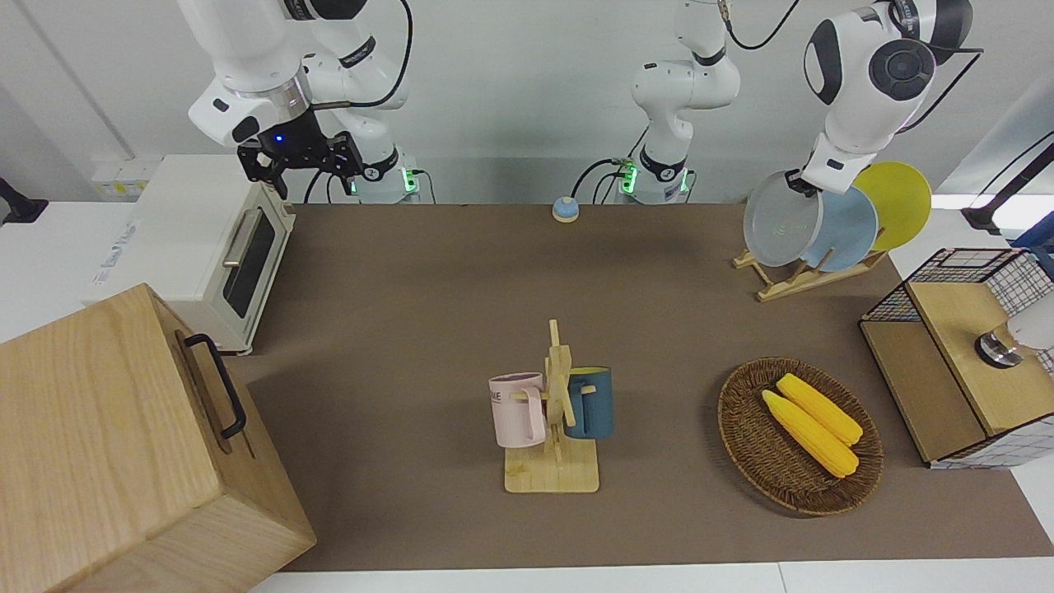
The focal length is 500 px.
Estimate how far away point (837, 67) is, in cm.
65.3
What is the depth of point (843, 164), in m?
0.724
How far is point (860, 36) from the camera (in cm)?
63.2
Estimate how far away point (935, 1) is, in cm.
62.5
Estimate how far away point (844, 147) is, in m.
0.706
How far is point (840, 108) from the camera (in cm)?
66.5
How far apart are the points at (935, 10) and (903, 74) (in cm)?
11.9
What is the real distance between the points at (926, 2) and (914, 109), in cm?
14.0
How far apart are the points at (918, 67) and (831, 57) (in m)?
0.102
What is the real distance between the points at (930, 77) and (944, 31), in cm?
9.4
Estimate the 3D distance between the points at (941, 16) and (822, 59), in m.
0.133
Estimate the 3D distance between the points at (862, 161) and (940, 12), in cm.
18.7
